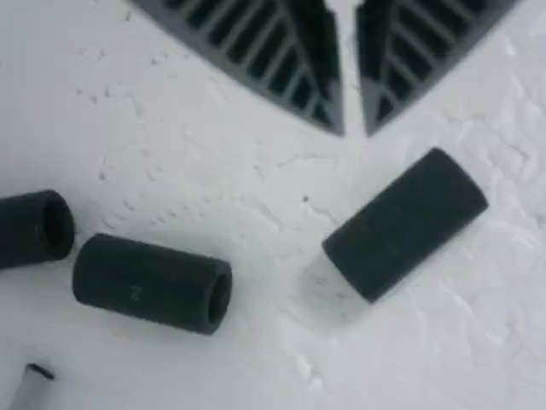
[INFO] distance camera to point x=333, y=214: 0.194 m
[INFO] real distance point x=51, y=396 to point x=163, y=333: 0.067 m
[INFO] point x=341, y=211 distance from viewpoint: 0.194 m
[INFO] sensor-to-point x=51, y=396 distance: 0.197 m
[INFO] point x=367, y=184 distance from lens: 0.193 m
